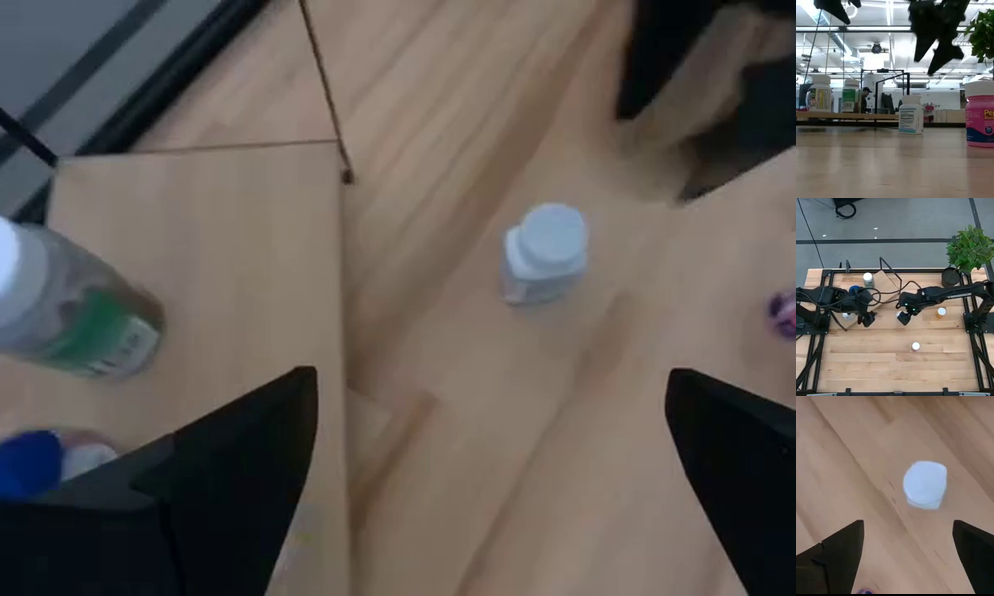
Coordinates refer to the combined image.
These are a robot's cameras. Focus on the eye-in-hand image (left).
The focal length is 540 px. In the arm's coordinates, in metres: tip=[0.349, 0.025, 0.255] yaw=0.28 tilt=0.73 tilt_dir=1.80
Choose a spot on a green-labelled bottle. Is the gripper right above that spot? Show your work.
Green-labelled bottle: at (31, 306)
Going straight down, the gripper lands at: (450, 481)
Offset right in the image ~ -0.185 m
Offset up in the image ~ 0.061 m
Image right, in the arm's axes = (cos(yaw), sin(yaw)) = (cos(0.28), sin(0.28)) = (0.961, 0.276)
Image up, in the arm's axes = (-sin(yaw), cos(yaw)) = (-0.276, 0.961)
Move = offset right * image right + offset up * image up = -0.185 * (0.961, 0.276) + 0.061 * (-0.276, 0.961) = (-0.195, 0.008) m
New position = tip + move = (0.349, 0.025) + (-0.195, 0.008) = (0.154, 0.033) m
Distance to move = sqrt((-0.195)**2 + 0.008**2) = 0.195 m
Lined up (within 0.02 m)? 0.195 >= 0.02, so no
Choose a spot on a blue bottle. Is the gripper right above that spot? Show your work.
Blue bottle: at (7, 464)
Going straight down, the gripper lands at: (450, 481)
Offset right in the image ~ -0.193 m
Offset up in the image ~ -0.003 m
Image right, in the arm's axes = (cos(yaw), sin(yaw)) = (cos(0.28), sin(0.28)) = (0.961, 0.276)
Image up, in the arm's axes = (-sin(yaw), cos(yaw)) = (-0.276, 0.961)
Move = offset right * image right + offset up * image up = -0.193 * (0.961, 0.276) + (-0.003) * (-0.276, 0.961) = (-0.185, -0.056) m
New position = tip + move = (0.349, 0.025) + (-0.185, -0.056) = (0.164, -0.031) m
Distance to move = sqrt((-0.185)**2 + (-0.056)**2) = 0.193 m
Lined up (within 0.02 m)? 0.193 >= 0.02, so no
